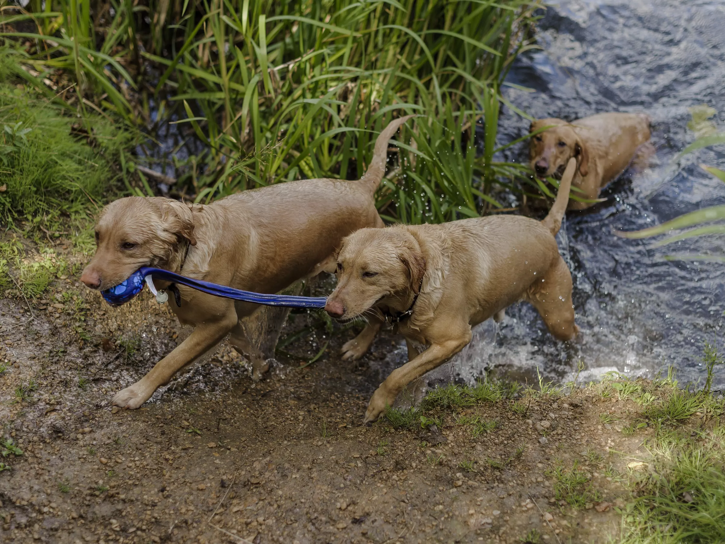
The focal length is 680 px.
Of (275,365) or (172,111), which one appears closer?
(275,365)

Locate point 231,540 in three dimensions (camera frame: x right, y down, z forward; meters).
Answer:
(-0.56, 1.14, 2.92)

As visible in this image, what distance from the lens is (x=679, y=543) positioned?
2710mm

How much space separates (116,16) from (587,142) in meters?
4.31

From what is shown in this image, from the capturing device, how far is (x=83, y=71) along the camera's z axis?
217 inches

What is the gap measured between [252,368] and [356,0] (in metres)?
2.94

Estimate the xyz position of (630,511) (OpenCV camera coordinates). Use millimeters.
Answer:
(1143, 1023, 2912)

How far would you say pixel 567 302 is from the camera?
15.7 ft

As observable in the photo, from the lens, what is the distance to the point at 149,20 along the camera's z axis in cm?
620

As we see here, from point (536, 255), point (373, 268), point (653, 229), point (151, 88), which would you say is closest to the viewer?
point (653, 229)

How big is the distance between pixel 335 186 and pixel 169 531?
7.75ft

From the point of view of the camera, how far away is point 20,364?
3805 mm

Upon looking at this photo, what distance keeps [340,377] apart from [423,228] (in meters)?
1.34

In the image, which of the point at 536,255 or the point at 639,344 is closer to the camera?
the point at 536,255

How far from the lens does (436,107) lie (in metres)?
6.06

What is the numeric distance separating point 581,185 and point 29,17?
4907mm

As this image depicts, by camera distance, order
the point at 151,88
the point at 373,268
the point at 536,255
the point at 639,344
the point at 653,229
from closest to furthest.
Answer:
the point at 653,229
the point at 373,268
the point at 536,255
the point at 639,344
the point at 151,88

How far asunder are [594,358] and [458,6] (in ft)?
11.2

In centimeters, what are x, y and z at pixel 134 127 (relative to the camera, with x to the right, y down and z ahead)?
(-192, -121, 577)

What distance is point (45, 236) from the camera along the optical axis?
467 cm

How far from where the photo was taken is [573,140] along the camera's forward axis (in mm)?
6166

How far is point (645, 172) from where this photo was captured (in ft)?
22.8

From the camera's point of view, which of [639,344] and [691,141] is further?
[691,141]
